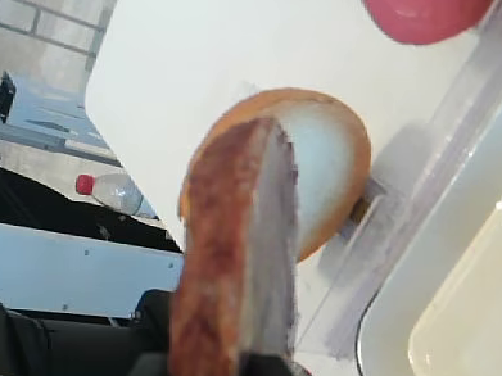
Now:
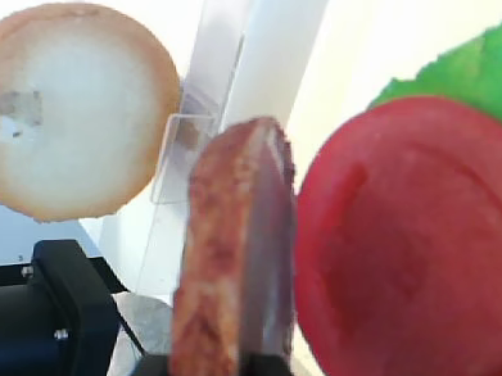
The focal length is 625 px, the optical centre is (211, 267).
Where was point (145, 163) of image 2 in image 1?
[319, 234]
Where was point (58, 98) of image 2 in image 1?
hidden
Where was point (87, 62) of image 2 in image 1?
[310, 140]
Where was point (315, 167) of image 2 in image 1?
out of view
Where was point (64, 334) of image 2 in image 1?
out of view
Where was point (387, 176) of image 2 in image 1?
out of view
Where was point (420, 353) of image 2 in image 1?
out of view
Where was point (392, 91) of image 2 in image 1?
out of view
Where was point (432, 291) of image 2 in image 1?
out of view
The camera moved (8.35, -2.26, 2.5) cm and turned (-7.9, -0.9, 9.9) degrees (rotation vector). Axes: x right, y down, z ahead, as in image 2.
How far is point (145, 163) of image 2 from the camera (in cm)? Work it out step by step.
In image 1: (319, 234)
Lens distortion: small
With the camera's turn undone = (319, 234) rotated by (7.9, 0.9, -9.9) degrees = (316, 127)
Parallax in x = 316 - 145 = 171 px
Pixels from centre = 316 - 211 = 105 px
Depth = (focal length × move right - pixels from centre × move ahead) / parallax = (625 × 8.35 - 105 × 2.5) / 171 = (5218.75 - 262.5) / 171 = 4956.25 / 171 = 29.0 cm
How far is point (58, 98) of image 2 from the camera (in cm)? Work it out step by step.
In image 1: hidden, so can't triangulate
Depth by eye ≈ 24.8 cm
